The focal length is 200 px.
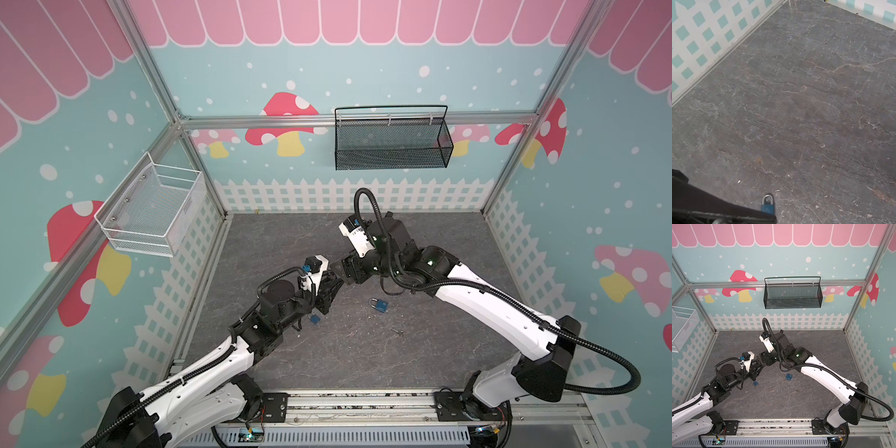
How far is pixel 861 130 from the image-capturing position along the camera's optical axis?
16.51 inches

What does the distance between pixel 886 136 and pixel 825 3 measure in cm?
42.0

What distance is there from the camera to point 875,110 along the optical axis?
434 millimetres

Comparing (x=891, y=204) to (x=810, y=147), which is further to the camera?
(x=810, y=147)

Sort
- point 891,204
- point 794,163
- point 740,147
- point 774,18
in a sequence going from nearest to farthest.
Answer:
point 891,204 < point 794,163 < point 740,147 < point 774,18

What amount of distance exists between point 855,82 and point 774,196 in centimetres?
29.7

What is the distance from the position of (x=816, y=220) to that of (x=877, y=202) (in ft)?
0.366

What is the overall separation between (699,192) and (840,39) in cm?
51.7

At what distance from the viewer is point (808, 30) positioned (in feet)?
1.939

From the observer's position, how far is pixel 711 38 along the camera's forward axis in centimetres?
63.9

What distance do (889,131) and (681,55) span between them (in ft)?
1.892

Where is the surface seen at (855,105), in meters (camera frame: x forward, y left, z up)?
(0.448, -0.155, 0.011)

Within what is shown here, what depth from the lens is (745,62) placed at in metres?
0.585

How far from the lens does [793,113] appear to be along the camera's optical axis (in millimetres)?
471

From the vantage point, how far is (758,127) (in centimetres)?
47.3

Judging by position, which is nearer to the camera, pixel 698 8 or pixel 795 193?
pixel 795 193

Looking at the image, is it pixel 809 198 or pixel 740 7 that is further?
pixel 740 7

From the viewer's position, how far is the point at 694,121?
0.519 m

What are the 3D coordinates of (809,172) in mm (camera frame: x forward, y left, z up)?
(399, -51, -114)

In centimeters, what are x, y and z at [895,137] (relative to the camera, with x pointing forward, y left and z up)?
(39.9, -21.5, -4.8)

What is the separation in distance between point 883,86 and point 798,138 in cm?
21.3

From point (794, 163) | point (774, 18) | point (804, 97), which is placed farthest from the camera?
point (774, 18)

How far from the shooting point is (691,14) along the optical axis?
0.564 metres
